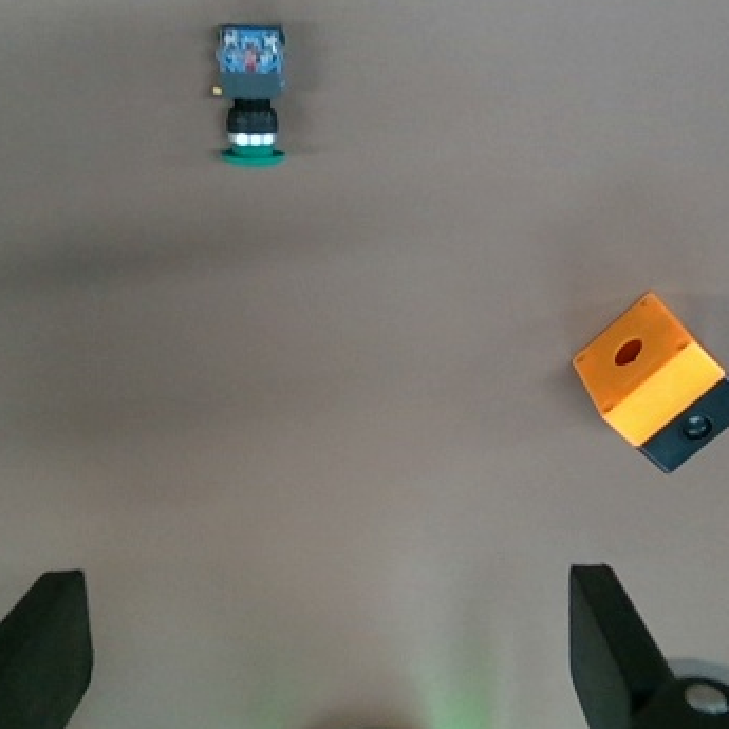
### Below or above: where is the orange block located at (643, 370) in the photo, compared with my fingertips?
The orange block located at (643, 370) appears above the fingertips in the photo.

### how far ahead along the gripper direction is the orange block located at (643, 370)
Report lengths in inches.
Approximately 12.9 in.

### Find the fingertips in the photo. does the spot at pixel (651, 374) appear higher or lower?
The spot at pixel (651, 374) is higher in the photo.

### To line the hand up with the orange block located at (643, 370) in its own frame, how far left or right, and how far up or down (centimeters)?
The sideways and vertical offset from the gripper's axis to the orange block located at (643, 370) is 17.1 cm to the right and 3.3 cm down.

